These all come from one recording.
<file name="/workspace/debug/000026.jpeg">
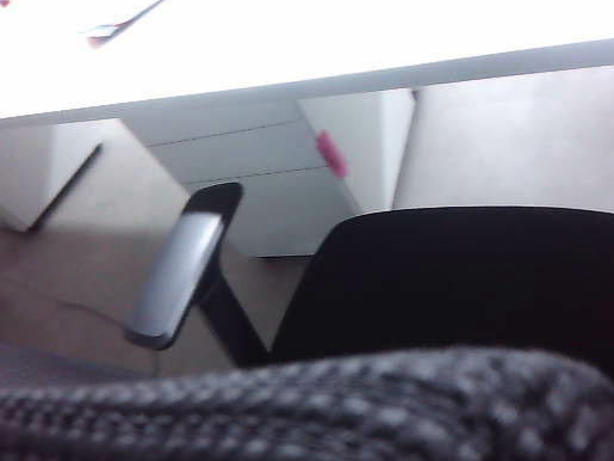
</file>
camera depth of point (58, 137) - 213.3 cm
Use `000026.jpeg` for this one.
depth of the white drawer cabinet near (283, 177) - 121.7 cm
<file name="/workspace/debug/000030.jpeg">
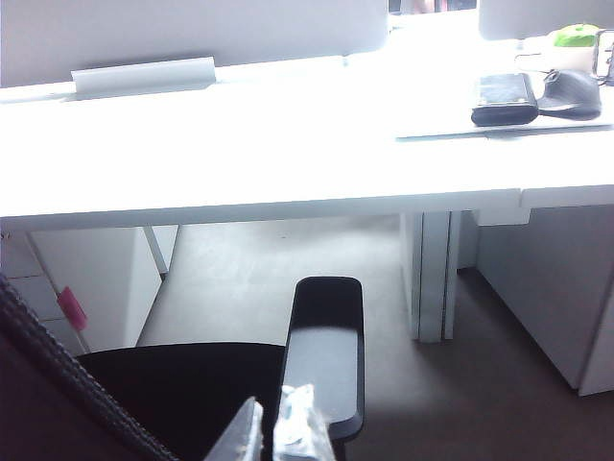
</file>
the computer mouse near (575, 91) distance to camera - 63.7 cm
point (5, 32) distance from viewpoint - 113.5 cm
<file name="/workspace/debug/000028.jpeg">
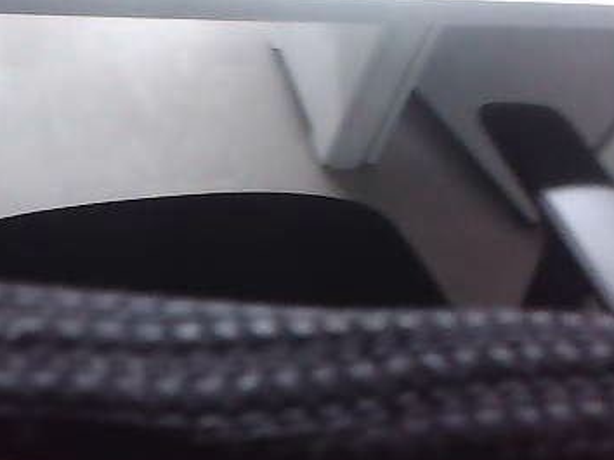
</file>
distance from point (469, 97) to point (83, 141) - 85.5 cm
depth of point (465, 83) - 178.3 cm
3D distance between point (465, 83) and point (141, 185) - 77.6 cm
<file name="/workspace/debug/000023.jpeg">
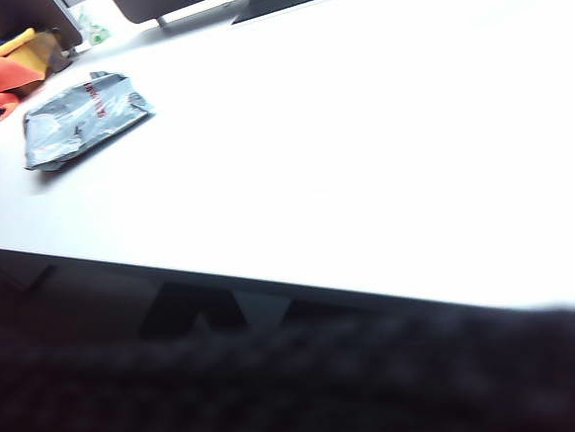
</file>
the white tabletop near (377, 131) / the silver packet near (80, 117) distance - 57.3 cm
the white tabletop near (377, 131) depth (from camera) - 45.8 cm
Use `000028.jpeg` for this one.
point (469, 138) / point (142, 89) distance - 73.6 cm
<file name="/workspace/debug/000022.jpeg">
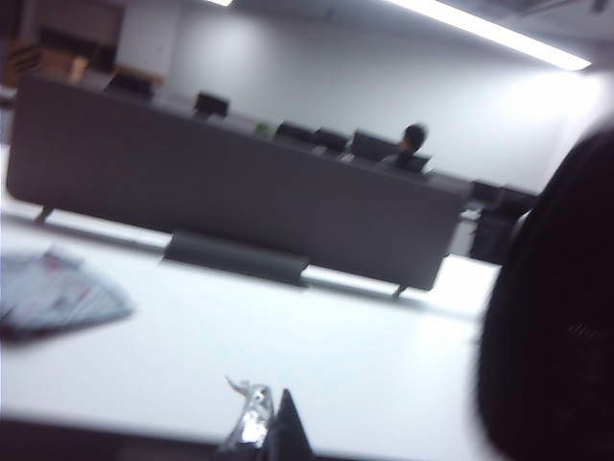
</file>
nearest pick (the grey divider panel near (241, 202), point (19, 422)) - point (19, 422)
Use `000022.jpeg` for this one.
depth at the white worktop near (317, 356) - 83.2 cm
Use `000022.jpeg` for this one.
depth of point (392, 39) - 615.8 cm
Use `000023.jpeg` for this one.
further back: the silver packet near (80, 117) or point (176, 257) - the silver packet near (80, 117)
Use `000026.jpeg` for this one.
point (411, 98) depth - 173.4 cm
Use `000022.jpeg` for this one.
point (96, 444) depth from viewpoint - 50.4 cm
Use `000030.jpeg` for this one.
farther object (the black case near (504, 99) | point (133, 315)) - point (133, 315)
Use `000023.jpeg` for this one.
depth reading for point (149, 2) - 111.6 cm
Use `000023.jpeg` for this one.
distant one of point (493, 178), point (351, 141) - point (351, 141)
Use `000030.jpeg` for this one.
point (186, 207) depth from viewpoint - 51.5 cm
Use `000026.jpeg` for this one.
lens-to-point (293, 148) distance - 112.8 cm
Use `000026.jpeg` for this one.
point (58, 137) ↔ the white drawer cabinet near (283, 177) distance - 131.3 cm
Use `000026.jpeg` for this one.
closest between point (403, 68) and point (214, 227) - point (403, 68)
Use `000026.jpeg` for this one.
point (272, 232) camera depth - 142.6 cm
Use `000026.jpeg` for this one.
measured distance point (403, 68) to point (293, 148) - 65.9 cm
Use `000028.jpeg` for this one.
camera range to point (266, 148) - 164.0 cm
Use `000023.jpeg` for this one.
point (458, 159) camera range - 38.0 cm
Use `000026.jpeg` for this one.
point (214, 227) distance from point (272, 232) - 73.4 cm
